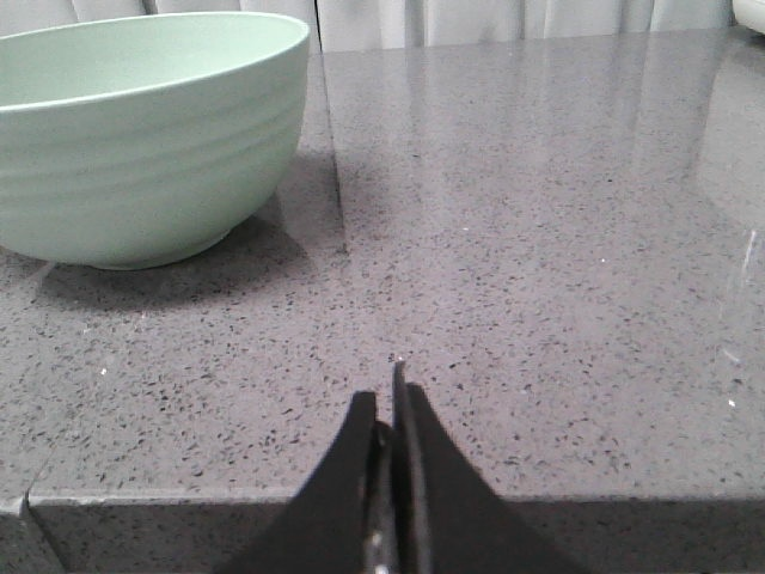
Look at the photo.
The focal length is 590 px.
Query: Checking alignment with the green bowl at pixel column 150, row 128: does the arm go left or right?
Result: Left.
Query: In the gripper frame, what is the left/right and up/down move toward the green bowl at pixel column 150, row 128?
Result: 8.7 cm to the left and 4.4 cm up.
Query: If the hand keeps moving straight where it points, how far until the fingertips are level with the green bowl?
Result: 12.2 cm.
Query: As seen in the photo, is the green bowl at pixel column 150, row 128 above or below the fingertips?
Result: Above.
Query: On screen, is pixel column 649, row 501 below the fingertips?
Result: Yes.
